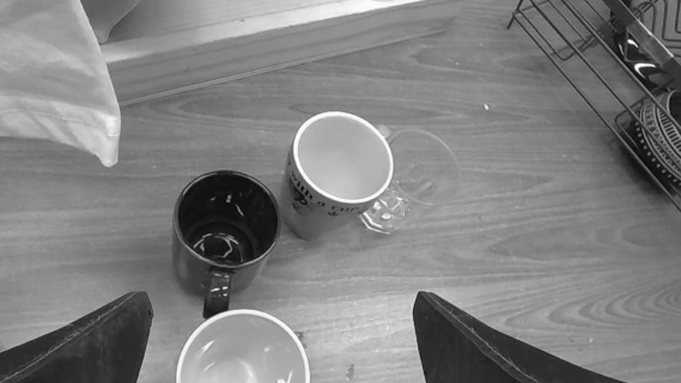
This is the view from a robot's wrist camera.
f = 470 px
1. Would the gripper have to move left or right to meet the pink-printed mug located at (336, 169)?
right
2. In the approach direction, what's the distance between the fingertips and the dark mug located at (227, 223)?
14.8cm
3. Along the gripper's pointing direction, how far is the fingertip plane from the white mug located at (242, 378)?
5.1cm
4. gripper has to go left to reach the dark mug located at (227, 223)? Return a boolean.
true
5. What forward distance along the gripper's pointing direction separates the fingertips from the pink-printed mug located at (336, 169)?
19.0cm
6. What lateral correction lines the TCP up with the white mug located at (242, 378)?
left 3.3cm
